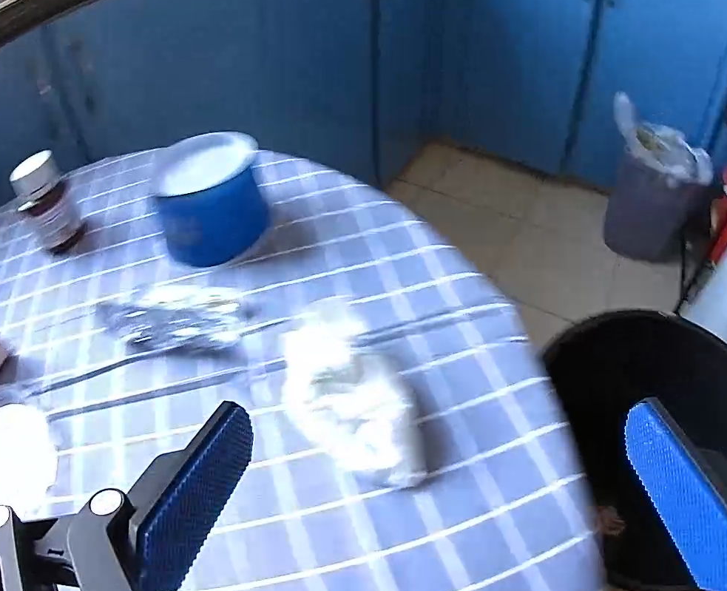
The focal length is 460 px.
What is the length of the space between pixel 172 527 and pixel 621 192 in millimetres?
1224

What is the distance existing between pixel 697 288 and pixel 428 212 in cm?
74.8

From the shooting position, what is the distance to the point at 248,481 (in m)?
0.185

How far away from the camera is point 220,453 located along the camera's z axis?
3.88 inches

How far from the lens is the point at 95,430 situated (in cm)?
20.1

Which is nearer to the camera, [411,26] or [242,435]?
[242,435]

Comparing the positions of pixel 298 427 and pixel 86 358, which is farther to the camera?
pixel 86 358

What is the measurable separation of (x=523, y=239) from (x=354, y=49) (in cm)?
66.2

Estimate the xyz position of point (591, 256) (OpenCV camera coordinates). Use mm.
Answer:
(608, -105, 1116)

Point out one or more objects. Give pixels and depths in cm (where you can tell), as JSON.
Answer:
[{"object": "blue tub", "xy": [210, 200], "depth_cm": 24.6}, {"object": "crumpled white tissue", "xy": [358, 399], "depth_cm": 18.4}, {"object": "dark jar", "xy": [47, 203]}, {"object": "checked tablecloth", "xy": [328, 584], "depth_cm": 15.3}]

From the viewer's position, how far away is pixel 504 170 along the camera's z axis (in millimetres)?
1392

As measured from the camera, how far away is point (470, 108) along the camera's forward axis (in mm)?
1333

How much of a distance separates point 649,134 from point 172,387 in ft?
3.888

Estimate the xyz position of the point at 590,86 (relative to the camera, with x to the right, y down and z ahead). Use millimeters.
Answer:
(614, -587, 1062)

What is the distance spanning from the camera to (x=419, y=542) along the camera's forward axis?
0.163m

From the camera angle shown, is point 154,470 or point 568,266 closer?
point 154,470

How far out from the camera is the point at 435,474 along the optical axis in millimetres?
181

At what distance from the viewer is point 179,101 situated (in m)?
0.619
